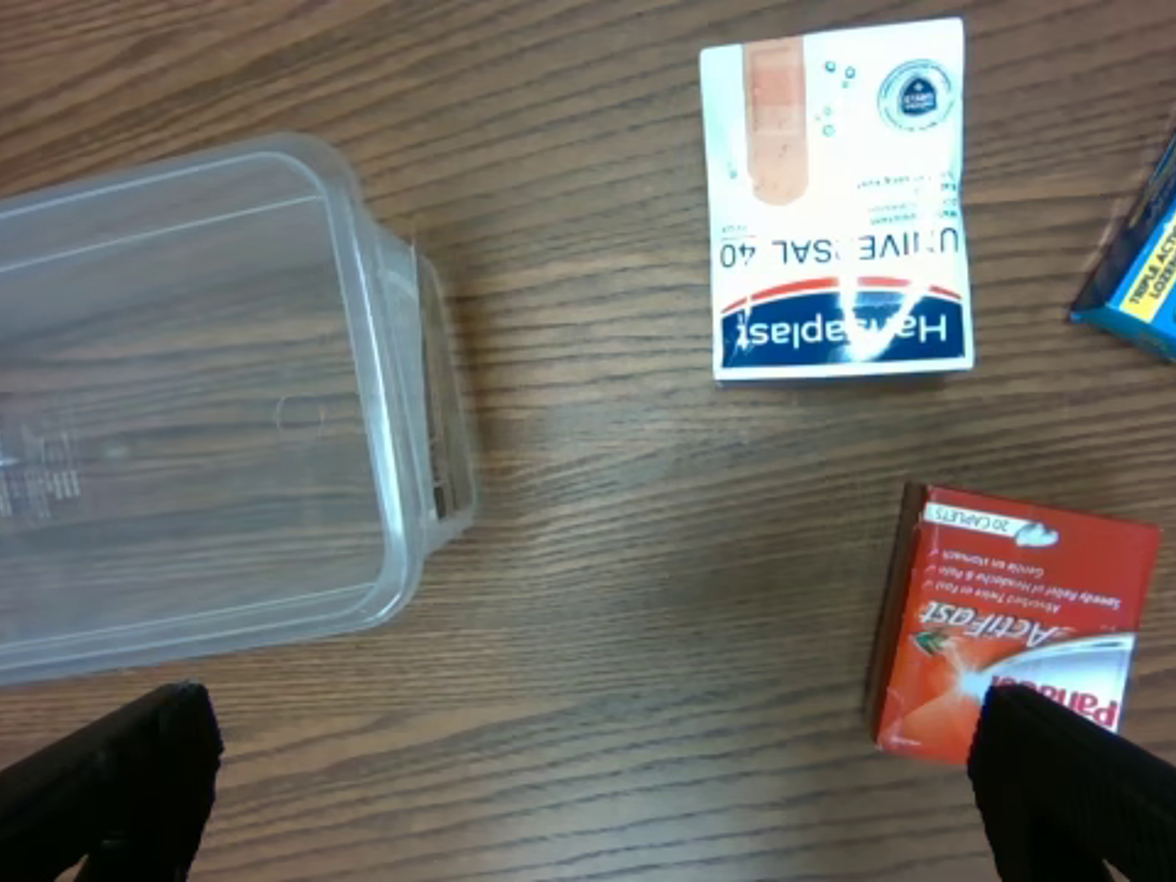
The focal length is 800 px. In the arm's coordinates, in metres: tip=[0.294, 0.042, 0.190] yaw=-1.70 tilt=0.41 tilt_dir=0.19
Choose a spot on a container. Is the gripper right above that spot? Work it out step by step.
Container: at (135, 344)
Going straight down, the gripper lands at: (659, 509)
Offset right in the image ≈ -0.216 m
Offset up in the image ≈ 0.063 m
Image right, in the arm's axes = (cos(yaw), sin(yaw)) = (cos(-1.70), sin(-1.70)) = (-0.129, -0.992)
Image up, in the arm's axes = (-sin(yaw), cos(yaw)) = (0.992, -0.129)
Move = offset right * image right + offset up * image up = -0.216 * (-0.129, -0.992) + 0.063 * (0.992, -0.129) = (0.090, 0.206) m
Goal = tip + move = (0.294, 0.042) + (0.090, 0.206) = (0.384, 0.248) m
Length of the move = sqrt(0.090^2 + 0.206^2) = 0.225 m
Lined up (within 0.02 m)? 0.225 >= 0.02, so no
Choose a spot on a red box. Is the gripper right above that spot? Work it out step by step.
Red box: at (1017, 574)
Going straight down, the gripper lands at: (659, 509)
Offset right in the image ≈ 0.114 m
Offset up in the image ≈ -0.012 m
Image right, in the arm's axes = (cos(yaw), sin(yaw)) = (cos(-1.70), sin(-1.70)) = (-0.129, -0.992)
Image up, in the arm's axes = (-sin(yaw), cos(yaw)) = (0.992, -0.129)
Move = offset right * image right + offset up * image up = 0.114 * (-0.129, -0.992) + (-0.012) * (0.992, -0.129) = (-0.027, -0.112) m
Goal = tip + move = (0.294, 0.042) + (-0.027, -0.112) = (0.267, -0.070) m
Length of the move = sqrt((-0.027)^2 + (-0.112)^2) = 0.115 m
Lined up (within 0.02 m)? 0.115 >= 0.02, so no
